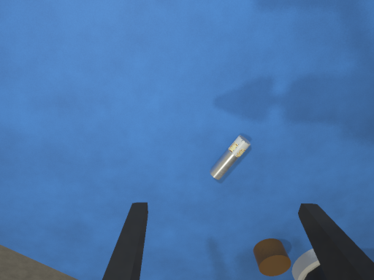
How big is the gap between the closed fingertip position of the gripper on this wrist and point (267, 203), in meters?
0.198

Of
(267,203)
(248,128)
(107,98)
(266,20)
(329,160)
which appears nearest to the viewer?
(266,20)

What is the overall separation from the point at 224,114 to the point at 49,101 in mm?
161

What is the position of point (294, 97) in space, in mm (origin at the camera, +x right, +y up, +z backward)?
(102, 40, -227)

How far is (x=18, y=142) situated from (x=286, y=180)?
0.925ft

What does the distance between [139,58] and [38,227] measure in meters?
0.236

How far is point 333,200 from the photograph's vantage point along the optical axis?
28.9 centimetres

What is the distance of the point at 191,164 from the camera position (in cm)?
25.6

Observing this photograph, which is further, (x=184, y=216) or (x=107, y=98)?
(x=184, y=216)

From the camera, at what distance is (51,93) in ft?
0.706

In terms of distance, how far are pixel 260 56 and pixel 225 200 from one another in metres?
0.162

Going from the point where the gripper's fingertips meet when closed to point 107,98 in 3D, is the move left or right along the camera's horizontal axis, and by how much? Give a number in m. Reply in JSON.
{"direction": "left", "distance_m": 0.090}

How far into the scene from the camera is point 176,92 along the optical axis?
22.0 centimetres

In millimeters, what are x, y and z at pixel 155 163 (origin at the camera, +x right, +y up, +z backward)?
(-33, -24, -253)

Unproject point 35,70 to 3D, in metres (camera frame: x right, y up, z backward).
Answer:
(-0.129, 0.060, -0.206)

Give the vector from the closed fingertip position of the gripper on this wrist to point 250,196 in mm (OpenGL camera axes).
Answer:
(57, -35, -170)

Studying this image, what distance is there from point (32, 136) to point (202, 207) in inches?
7.66

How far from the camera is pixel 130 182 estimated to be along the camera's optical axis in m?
0.263

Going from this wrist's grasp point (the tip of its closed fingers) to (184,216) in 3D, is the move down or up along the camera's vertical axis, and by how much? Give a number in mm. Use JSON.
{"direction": "down", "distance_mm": 60}

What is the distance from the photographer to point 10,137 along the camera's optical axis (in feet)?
0.762

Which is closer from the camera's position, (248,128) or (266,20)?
(266,20)

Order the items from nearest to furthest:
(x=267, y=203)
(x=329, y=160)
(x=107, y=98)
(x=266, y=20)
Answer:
(x=266, y=20)
(x=107, y=98)
(x=329, y=160)
(x=267, y=203)

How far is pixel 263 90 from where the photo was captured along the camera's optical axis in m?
0.223

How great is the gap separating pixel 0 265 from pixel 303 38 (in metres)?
2.129

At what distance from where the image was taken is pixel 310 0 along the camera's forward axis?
0.628ft

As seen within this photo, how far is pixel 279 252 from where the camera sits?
29.5cm

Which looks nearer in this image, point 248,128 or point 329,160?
point 248,128
